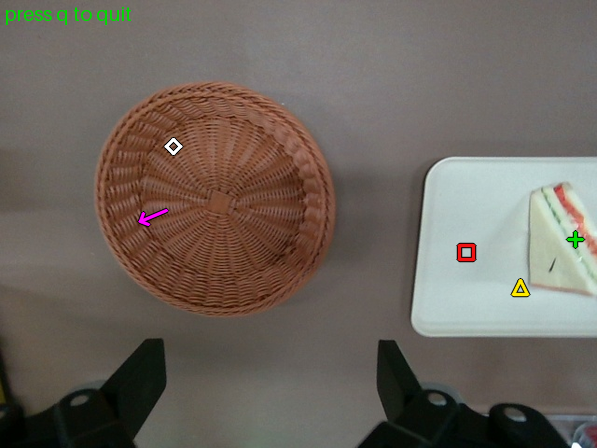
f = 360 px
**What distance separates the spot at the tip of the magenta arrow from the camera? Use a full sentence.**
Judging by eye, the spot at the tip of the magenta arrow is 483 mm from the camera.

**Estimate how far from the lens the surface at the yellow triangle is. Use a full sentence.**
The surface at the yellow triangle is at a depth of 525 mm.

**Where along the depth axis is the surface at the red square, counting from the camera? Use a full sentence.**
Seen from the camera, the surface at the red square lies at a depth of 508 mm.

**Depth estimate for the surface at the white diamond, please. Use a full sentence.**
From the lens, the surface at the white diamond is about 460 mm away.

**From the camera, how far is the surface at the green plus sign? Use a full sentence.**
The range from the camera to the surface at the green plus sign is 457 mm.

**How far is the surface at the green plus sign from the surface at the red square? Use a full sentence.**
The estimated distance from the surface at the red square to the surface at the green plus sign is 127 mm.

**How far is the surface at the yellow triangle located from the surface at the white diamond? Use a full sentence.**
distance from the surface at the yellow triangle to the surface at the white diamond is roughly 524 mm

